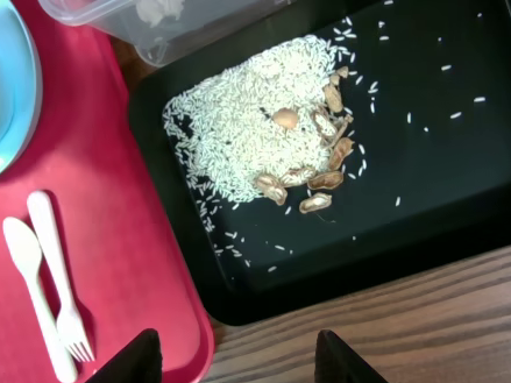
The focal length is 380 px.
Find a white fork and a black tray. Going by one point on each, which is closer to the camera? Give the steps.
White fork: pixel (71, 331), depth ≈ 33.2 cm
Black tray: pixel (467, 170), depth ≈ 25.9 cm
Depths: 25.9 < 33.2
Closer: black tray
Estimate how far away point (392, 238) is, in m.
0.275
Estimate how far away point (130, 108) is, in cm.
26.3
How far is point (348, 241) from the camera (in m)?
0.281
